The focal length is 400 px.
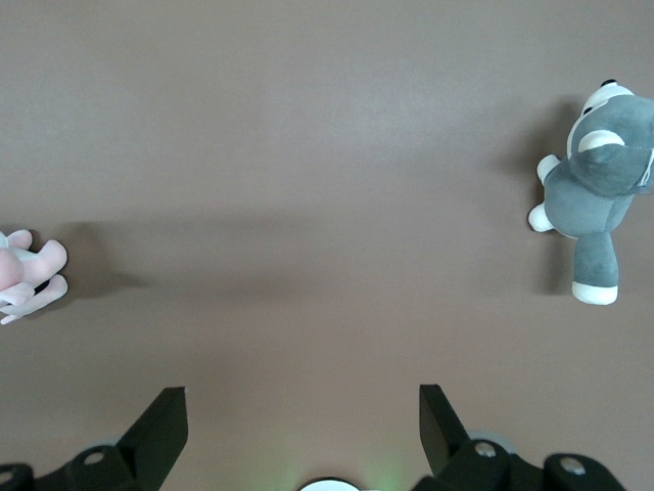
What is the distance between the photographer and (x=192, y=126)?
0.568m

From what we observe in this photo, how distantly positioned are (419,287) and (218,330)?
0.328m

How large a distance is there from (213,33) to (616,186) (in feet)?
1.810

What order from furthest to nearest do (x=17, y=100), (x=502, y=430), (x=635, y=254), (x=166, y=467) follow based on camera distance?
(x=502, y=430) → (x=635, y=254) → (x=17, y=100) → (x=166, y=467)

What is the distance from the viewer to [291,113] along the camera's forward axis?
0.564m

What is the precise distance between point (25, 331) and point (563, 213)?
2.750ft

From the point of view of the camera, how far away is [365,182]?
586mm

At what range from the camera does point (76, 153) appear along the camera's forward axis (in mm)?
576

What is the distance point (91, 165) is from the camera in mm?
580

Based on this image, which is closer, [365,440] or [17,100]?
[17,100]

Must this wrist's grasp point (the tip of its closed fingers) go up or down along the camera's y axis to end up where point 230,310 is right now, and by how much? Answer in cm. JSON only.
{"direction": "down", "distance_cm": 4.1}

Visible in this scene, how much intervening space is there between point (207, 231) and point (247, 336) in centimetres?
17.9

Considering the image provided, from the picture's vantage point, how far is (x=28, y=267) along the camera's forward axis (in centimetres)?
53.8

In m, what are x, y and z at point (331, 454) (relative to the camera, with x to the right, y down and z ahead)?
(0.004, 0.361, 0.685)

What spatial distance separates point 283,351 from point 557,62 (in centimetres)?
58.9

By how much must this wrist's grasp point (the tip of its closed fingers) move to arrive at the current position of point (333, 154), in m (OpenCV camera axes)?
(0.017, -0.194, 0.413)

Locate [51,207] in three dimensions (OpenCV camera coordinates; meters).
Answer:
(-0.420, -0.060, 0.592)

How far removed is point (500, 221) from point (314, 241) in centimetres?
28.4

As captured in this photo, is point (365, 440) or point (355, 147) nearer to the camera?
point (355, 147)

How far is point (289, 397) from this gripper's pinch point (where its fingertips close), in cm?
53.6

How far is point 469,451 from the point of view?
0.104m

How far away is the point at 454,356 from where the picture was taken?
2.119 ft

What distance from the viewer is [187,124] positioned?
568 millimetres

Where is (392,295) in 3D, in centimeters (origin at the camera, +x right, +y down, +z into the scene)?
(10.0, 7.5, 62.3)

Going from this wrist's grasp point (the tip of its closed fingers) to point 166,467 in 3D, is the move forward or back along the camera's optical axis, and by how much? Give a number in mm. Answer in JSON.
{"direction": "back", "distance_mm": 34}

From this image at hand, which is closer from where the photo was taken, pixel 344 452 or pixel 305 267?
pixel 305 267

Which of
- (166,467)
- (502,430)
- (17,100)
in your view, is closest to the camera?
(166,467)
